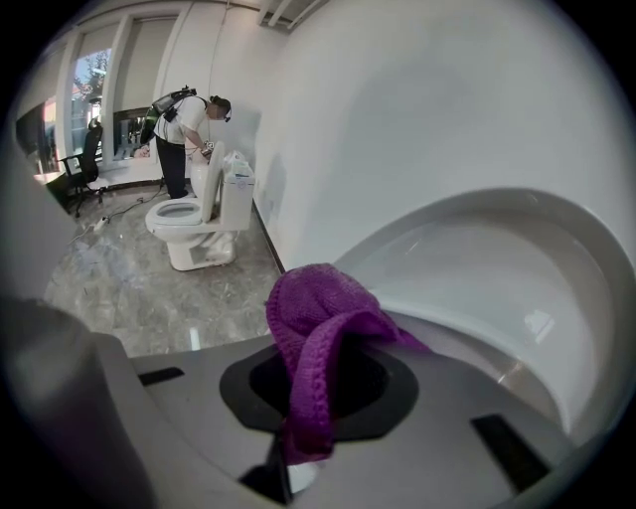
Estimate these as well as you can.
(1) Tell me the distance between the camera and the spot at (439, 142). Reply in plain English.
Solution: The z-distance from the camera to the spot at (439, 142) is 0.303 metres.
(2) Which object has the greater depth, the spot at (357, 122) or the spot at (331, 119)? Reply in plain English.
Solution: Comparing the spot at (331, 119) and the spot at (357, 122), the more distant object is the spot at (331, 119).
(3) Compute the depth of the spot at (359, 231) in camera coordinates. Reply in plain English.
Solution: In this image, the depth of the spot at (359, 231) is roughly 0.586 metres.
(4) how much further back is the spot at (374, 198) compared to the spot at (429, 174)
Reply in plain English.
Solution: The additional distance from the camera to the spot at (374, 198), beyond the spot at (429, 174), is 0.168 metres.
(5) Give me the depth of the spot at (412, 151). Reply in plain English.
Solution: The distance from the camera to the spot at (412, 151) is 0.374 metres.
